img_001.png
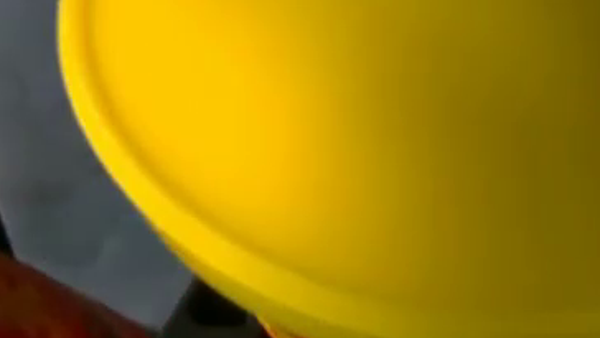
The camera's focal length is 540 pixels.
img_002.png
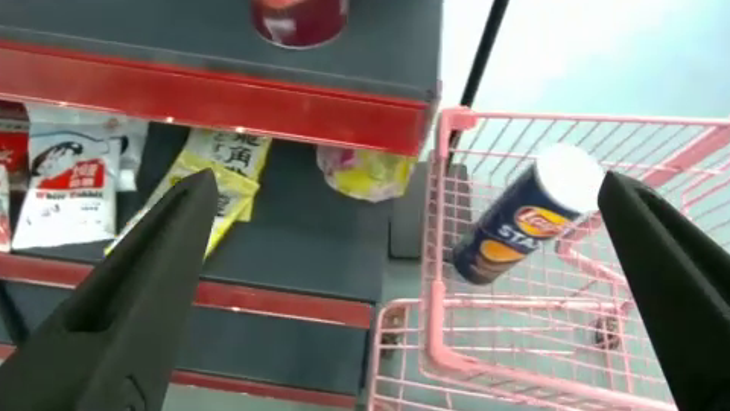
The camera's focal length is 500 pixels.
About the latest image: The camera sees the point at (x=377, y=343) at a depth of 1.005 m.
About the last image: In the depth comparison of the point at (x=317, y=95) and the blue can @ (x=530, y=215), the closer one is the point at (x=317, y=95).
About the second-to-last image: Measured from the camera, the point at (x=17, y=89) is 0.353 m away.
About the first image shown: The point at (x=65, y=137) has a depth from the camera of 0.328 m.
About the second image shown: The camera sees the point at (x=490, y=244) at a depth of 0.527 m.
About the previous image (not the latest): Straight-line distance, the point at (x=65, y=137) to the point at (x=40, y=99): 0.037 m.
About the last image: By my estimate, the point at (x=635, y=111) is 1.647 m from the camera.
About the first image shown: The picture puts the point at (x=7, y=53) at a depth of 0.371 m.
